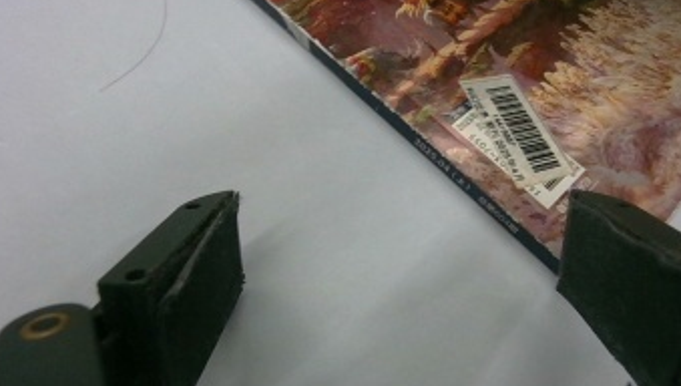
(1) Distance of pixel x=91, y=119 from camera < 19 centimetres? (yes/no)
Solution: Yes
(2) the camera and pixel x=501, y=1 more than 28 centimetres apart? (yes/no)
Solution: No
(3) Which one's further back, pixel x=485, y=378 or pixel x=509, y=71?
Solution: pixel x=509, y=71
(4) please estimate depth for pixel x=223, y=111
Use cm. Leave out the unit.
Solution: 13.1
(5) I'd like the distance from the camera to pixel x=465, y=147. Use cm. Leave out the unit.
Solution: 12.2
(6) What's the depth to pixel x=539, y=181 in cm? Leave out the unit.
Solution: 11.8
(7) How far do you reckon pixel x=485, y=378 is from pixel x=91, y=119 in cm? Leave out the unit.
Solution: 12.4
